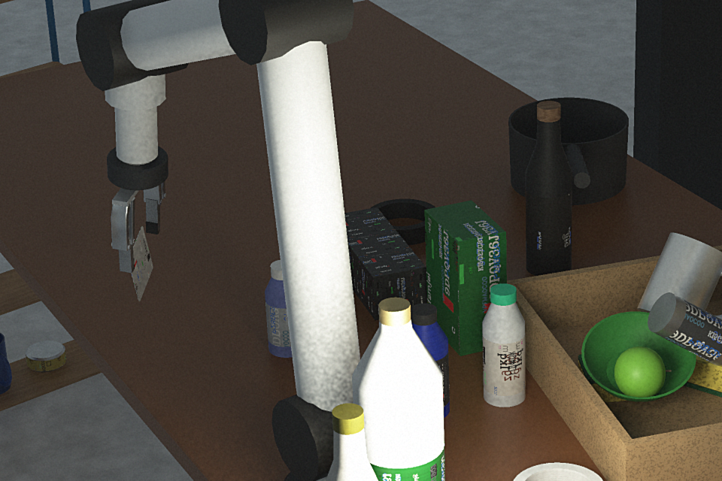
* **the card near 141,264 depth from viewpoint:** 243 centimetres
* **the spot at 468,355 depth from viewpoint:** 246 centimetres
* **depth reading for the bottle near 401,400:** 192 centimetres
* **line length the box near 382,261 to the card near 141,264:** 32 centimetres
